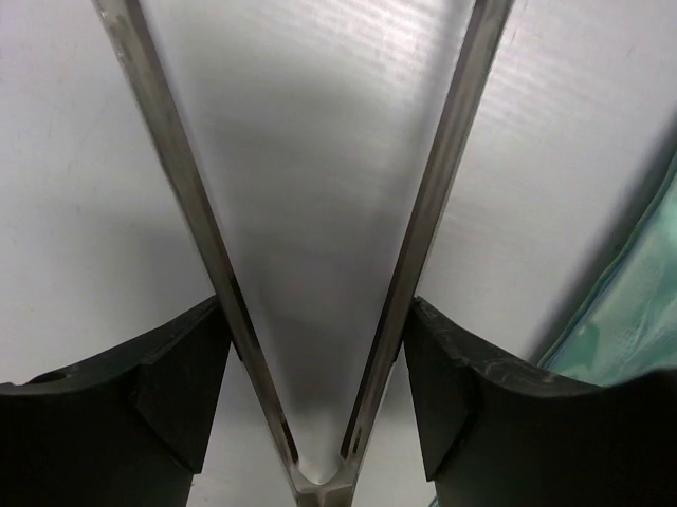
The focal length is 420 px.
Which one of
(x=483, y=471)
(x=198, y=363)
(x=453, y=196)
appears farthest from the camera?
(x=453, y=196)

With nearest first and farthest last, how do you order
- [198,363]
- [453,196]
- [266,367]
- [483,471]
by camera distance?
[483,471]
[198,363]
[453,196]
[266,367]

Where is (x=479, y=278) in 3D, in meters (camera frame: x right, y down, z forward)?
(0.053, 0.007, 0.147)

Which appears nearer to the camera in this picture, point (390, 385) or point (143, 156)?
point (143, 156)

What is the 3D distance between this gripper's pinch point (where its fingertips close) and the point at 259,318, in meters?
0.02

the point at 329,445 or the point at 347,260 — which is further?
the point at 329,445

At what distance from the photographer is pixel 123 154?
0.431ft

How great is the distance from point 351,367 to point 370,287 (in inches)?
1.38

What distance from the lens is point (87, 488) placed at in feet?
0.22

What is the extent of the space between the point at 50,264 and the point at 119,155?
5.0 cm

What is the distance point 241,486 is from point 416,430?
0.08m

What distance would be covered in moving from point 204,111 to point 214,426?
0.13m

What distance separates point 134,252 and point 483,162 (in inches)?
4.78

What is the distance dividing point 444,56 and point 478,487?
0.11 meters

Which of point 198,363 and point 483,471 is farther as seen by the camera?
point 198,363

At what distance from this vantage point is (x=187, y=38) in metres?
0.12

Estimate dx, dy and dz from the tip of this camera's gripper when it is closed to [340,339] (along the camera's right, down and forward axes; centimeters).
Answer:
(0.9, 1.4, 0.8)

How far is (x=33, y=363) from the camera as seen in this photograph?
163 millimetres

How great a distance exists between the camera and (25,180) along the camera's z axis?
0.14 meters

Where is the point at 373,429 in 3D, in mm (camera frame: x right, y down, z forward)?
(18, 72, 174)

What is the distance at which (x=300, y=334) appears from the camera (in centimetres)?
15.7

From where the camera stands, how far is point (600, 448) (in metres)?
0.04

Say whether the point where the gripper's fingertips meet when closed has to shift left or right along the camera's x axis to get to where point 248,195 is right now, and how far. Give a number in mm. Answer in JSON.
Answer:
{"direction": "left", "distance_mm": 22}

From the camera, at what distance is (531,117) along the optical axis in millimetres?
126

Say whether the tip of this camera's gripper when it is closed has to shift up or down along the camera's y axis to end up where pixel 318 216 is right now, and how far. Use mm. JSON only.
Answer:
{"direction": "up", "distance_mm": 31}

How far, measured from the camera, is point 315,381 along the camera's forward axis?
16.5cm

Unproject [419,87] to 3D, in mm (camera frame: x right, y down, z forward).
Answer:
(26, -51, 123)
